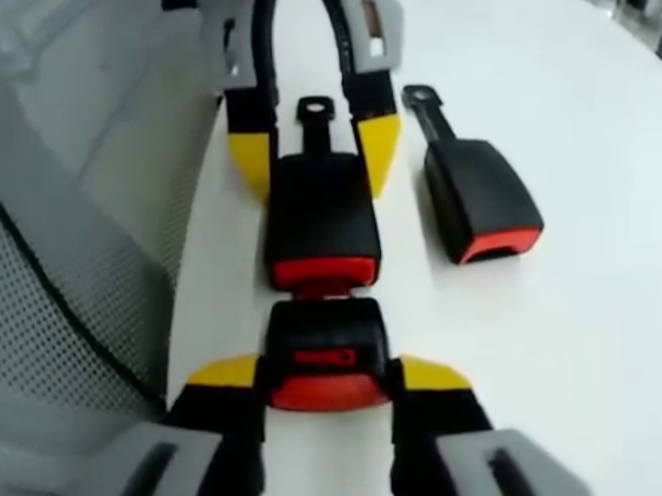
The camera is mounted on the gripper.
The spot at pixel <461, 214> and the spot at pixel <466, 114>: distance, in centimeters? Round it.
13 centimeters

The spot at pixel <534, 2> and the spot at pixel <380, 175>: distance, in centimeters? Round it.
72 centimeters

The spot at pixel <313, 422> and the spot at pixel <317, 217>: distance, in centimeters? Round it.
9 centimeters

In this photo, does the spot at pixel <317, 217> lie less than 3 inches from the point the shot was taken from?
No

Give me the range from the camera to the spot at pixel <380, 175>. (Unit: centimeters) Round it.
16 centimeters

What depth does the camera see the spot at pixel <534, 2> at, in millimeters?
431 millimeters

